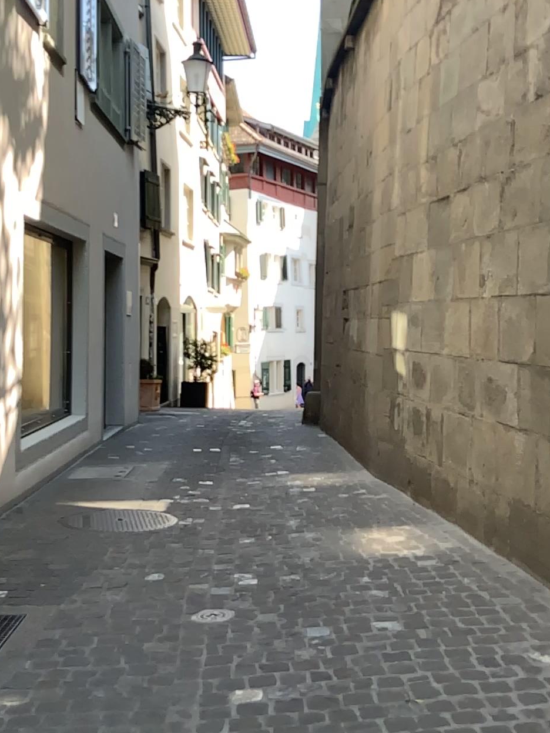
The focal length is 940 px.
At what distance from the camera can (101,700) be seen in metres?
3.32

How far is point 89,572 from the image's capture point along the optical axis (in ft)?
15.9

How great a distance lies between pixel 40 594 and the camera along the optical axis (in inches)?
177

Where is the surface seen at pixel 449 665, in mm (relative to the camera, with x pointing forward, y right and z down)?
(3464, 635, 1073)

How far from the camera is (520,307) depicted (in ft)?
15.7

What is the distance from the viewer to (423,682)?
3.32 m

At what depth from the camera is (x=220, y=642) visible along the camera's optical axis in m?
3.81

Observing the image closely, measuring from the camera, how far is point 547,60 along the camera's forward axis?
449 centimetres

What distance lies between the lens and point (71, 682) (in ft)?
11.4

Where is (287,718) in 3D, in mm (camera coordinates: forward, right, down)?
(3109, 42, 1120)

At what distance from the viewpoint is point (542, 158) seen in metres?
4.55
